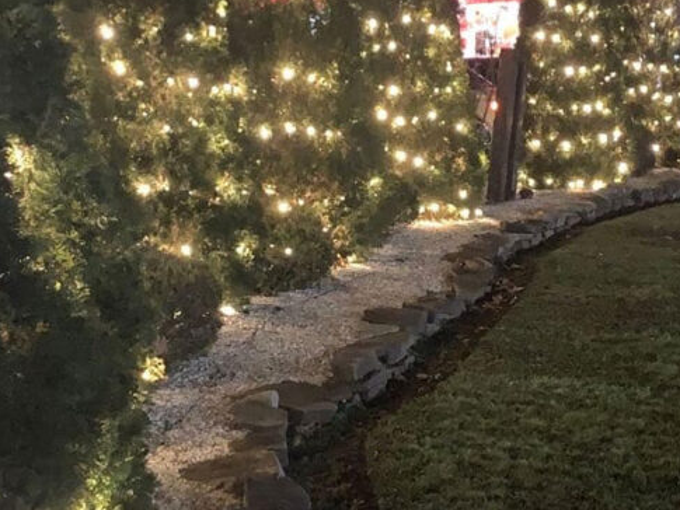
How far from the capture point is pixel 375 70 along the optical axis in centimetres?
903

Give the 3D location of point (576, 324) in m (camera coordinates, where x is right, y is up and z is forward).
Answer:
(1.44, -0.42, 6.40)

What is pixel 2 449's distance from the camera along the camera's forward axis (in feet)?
7.23

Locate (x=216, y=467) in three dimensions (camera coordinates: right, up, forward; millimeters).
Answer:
(-479, -830, 4252)

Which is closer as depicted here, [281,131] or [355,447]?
[355,447]

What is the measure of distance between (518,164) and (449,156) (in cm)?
151

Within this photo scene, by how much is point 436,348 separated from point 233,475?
2285 mm

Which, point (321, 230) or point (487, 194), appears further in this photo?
point (487, 194)

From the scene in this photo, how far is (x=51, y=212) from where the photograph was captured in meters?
2.43

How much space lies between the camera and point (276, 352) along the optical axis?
234 inches

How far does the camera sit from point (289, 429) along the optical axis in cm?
484

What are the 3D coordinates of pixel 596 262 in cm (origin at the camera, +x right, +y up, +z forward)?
(198, -6, 814)

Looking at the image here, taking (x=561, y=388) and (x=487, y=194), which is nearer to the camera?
(x=561, y=388)

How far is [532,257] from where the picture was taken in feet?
28.2

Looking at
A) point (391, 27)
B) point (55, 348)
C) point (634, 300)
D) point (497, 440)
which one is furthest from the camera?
point (391, 27)

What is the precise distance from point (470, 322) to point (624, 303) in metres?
1.05

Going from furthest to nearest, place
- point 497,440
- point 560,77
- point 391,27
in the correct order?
point 560,77 > point 391,27 > point 497,440

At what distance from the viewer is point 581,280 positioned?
24.8 feet

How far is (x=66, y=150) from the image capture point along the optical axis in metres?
2.48

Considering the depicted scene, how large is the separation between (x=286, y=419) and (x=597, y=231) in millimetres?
5486

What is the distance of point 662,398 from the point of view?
4.97m

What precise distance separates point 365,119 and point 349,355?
107 inches

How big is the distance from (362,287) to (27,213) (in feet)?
16.5
